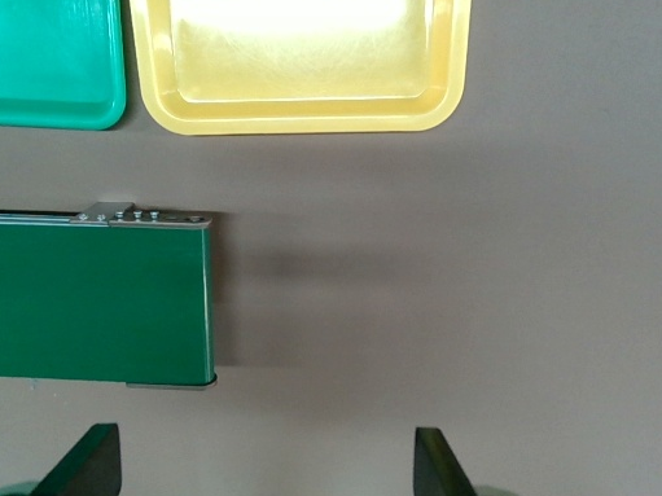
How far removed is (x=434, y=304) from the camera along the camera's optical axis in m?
0.51

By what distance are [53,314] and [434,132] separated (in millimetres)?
373

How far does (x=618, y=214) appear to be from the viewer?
0.48 metres

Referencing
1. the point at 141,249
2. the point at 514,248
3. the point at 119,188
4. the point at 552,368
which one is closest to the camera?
the point at 141,249

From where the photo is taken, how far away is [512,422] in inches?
22.08

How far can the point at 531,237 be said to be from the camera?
489 mm

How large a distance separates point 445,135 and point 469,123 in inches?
0.91

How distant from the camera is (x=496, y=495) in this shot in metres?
0.60

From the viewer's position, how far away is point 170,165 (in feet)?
1.49

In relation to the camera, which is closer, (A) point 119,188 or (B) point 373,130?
(B) point 373,130

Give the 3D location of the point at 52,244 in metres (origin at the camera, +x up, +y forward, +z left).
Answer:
(0.003, 0.403, 0.232)

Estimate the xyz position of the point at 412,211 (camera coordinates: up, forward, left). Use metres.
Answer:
(0.034, 0.476, -0.076)

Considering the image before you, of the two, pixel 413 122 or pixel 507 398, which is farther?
pixel 507 398

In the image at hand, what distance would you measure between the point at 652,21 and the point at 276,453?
554mm

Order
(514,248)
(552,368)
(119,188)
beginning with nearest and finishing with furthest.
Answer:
1. (119,188)
2. (514,248)
3. (552,368)

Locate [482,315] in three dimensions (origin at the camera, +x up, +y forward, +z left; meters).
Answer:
(-0.068, 0.515, -0.153)

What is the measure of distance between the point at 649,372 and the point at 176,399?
20.05 inches

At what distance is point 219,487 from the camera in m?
0.58

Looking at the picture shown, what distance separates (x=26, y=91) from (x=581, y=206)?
1.687 feet

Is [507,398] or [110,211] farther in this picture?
[507,398]

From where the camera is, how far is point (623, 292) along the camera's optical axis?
20.13 inches

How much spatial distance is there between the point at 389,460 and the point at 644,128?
0.42 metres

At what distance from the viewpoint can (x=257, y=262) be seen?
19.23 inches
